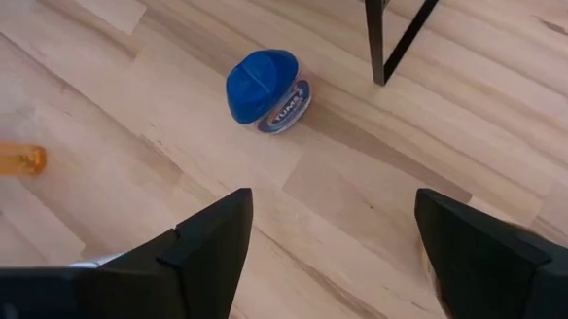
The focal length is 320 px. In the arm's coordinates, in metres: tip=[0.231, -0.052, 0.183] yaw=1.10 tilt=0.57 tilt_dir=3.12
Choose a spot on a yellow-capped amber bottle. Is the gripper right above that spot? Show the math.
Yellow-capped amber bottle: at (21, 157)
Spot straight below the gripper: (375, 195)
Offset right in the picture ≈ -0.406 m
Offset up in the picture ≈ 0.042 m
Picture right, in the arm's axes = (cos(yaw), sin(yaw)) = (cos(1.10), sin(1.10)) = (0.454, 0.891)
Picture up, in the arm's axes = (-sin(yaw), cos(yaw)) = (-0.891, 0.454)
Move = offset right * picture right + offset up * picture up = -0.406 * (0.454, 0.891) + 0.042 * (-0.891, 0.454) = (-0.222, -0.343) m
New position = tip + move = (0.231, -0.052) + (-0.222, -0.343) = (0.009, -0.395) m
Length of the move = sqrt((-0.222)^2 + (-0.343)^2) = 0.409 m
Lined up (within 0.02 m)? 0.409 >= 0.02, so no
